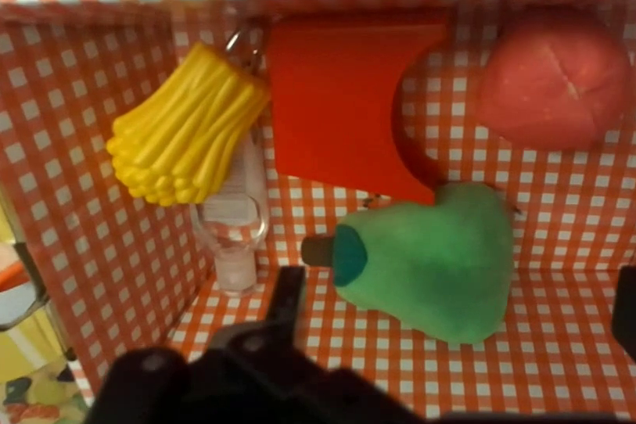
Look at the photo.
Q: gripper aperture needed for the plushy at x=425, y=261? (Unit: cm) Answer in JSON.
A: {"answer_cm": 7.7}
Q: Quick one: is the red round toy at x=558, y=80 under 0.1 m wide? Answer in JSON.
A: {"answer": true}
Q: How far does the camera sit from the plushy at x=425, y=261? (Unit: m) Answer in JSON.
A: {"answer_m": 0.227}
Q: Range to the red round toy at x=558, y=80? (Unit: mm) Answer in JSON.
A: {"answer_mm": 187}
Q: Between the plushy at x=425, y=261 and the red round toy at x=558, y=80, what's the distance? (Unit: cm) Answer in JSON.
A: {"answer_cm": 8.3}
